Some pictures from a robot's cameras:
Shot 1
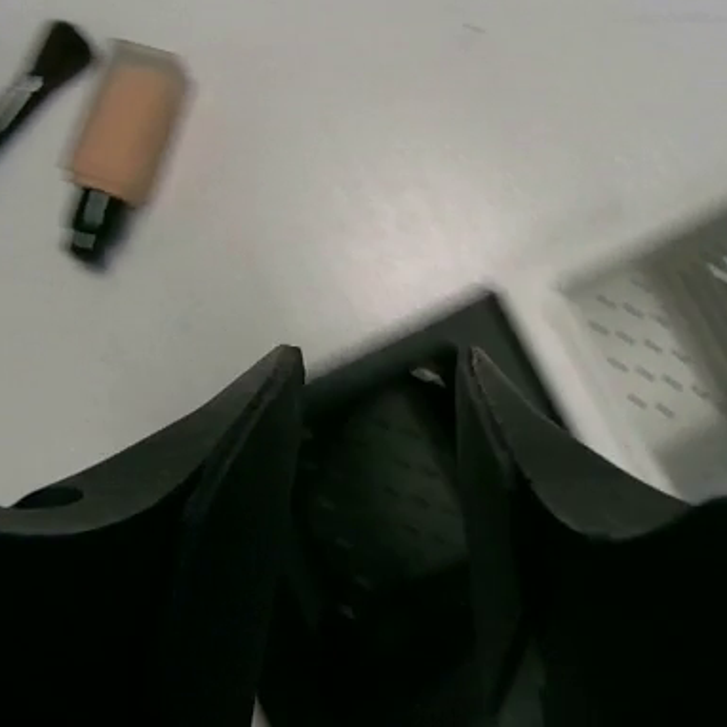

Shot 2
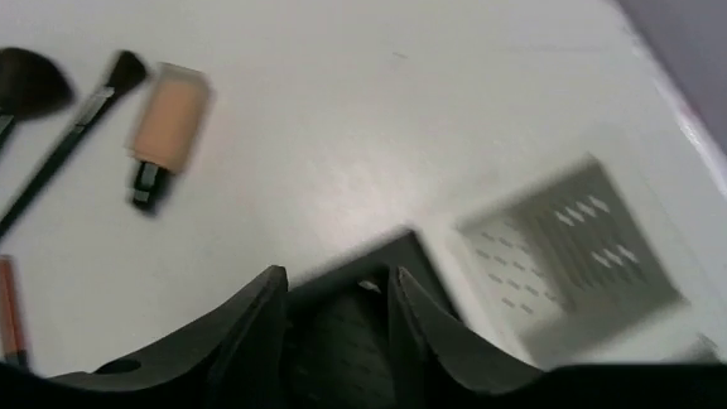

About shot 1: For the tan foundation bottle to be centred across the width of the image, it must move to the right.
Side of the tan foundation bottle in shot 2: left.
